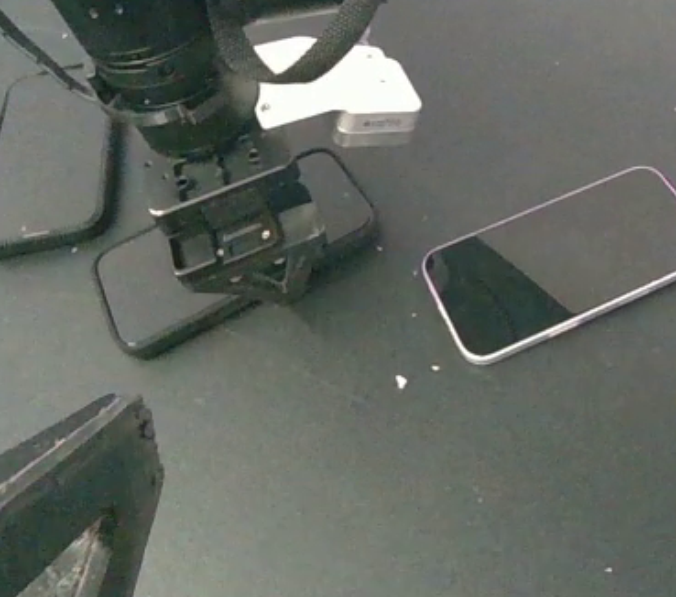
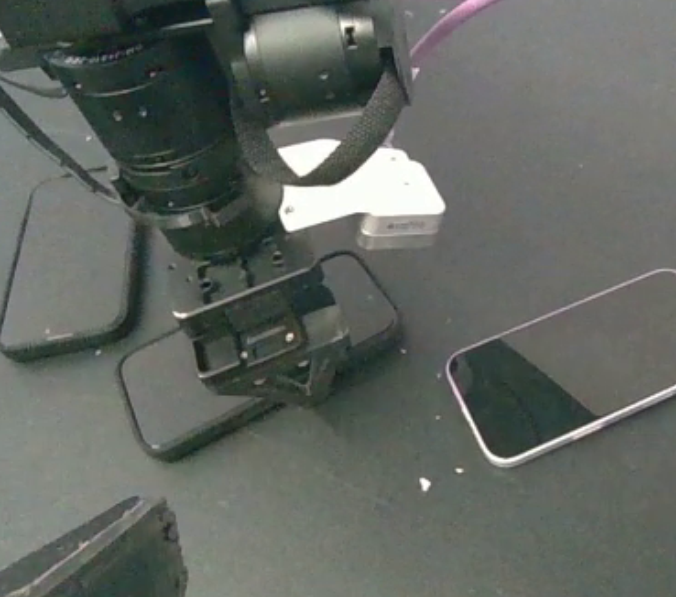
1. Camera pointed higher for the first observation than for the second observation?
no
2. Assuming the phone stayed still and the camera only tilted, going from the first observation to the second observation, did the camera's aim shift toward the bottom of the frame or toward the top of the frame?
toward the top of the frame
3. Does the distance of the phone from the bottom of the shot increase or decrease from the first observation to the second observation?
decrease
